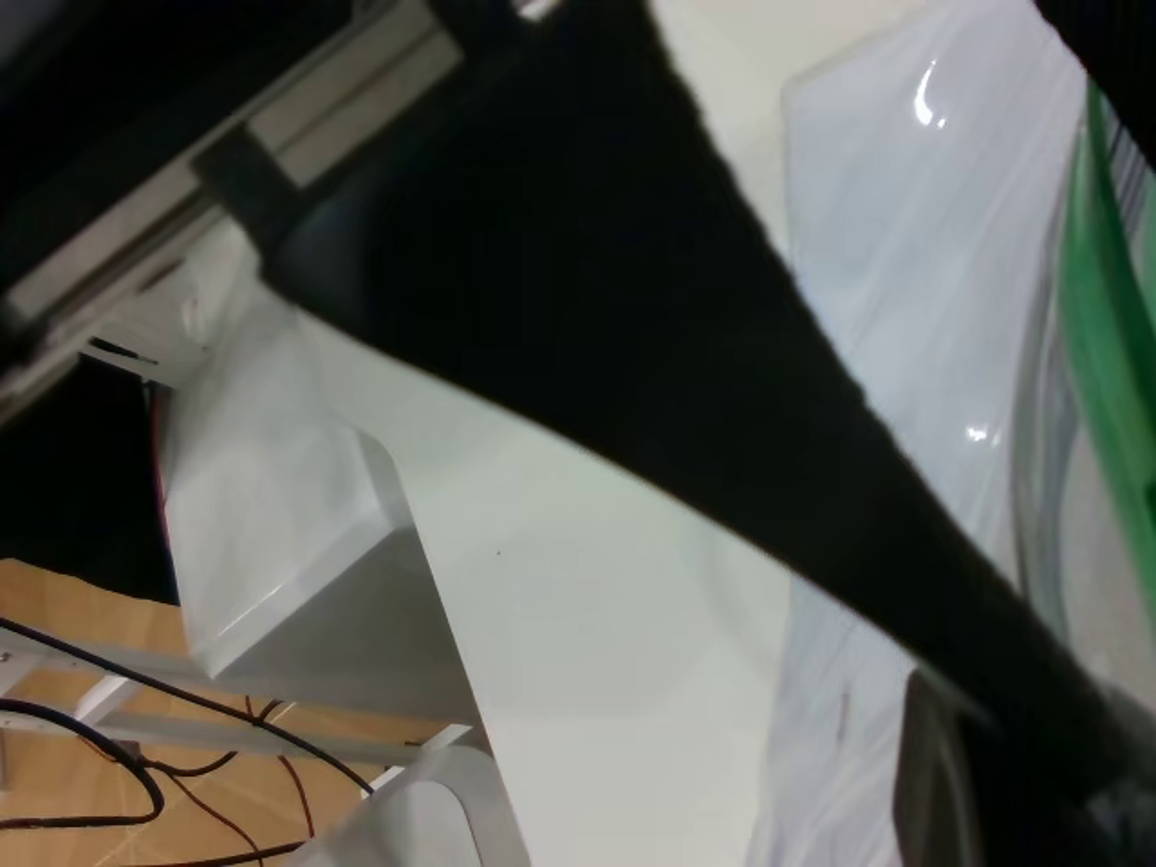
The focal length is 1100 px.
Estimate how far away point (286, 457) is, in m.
1.048
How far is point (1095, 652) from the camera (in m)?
0.285
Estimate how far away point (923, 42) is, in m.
0.369
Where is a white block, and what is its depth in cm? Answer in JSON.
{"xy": [291, 524], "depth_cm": 102.1}
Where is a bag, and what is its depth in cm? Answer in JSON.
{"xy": [940, 271], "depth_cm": 34.2}
